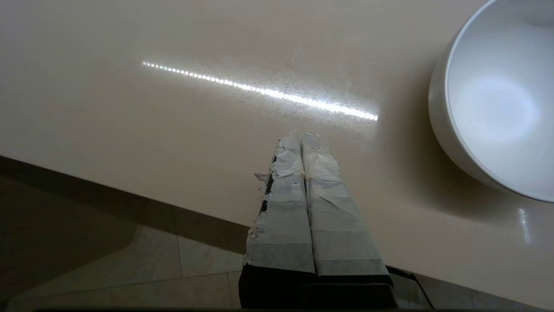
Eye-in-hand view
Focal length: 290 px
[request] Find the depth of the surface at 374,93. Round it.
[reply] 8 in
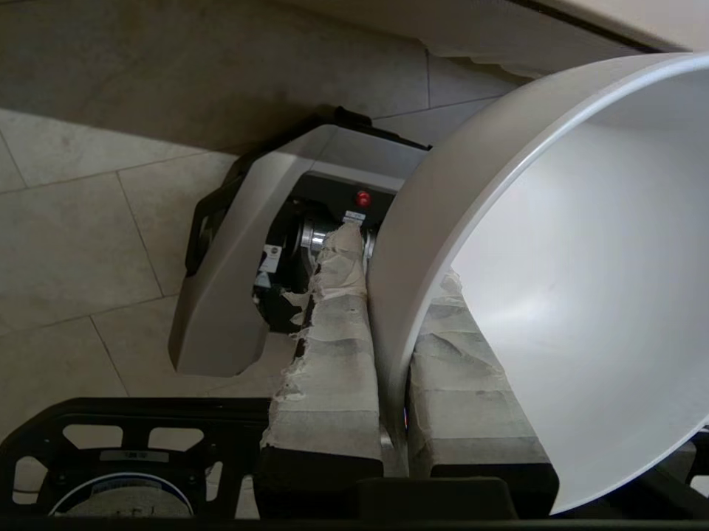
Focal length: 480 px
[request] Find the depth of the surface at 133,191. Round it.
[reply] 41 in
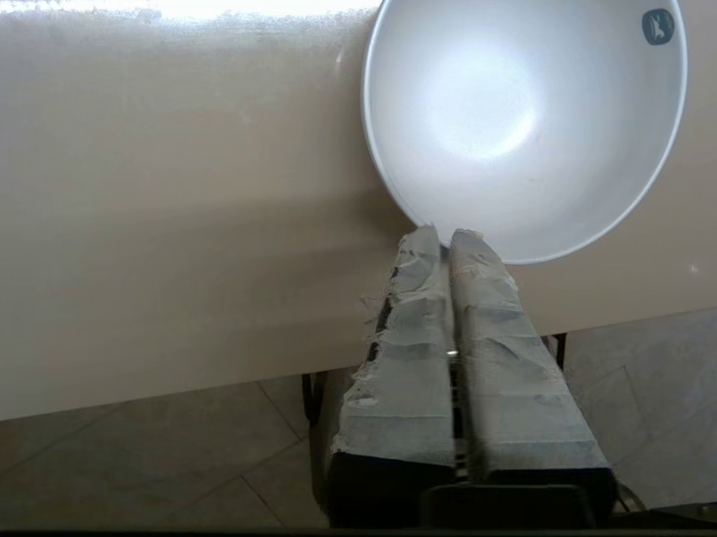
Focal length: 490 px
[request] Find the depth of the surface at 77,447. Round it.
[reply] 48 in
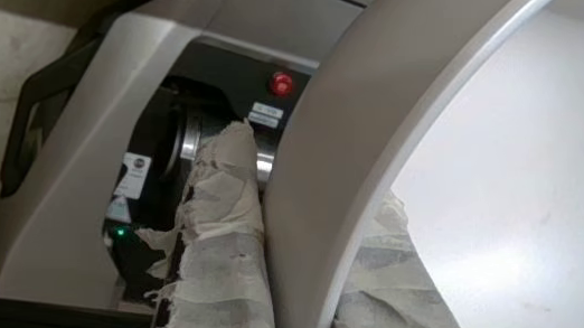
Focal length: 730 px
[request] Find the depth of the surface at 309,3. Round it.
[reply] 34 in
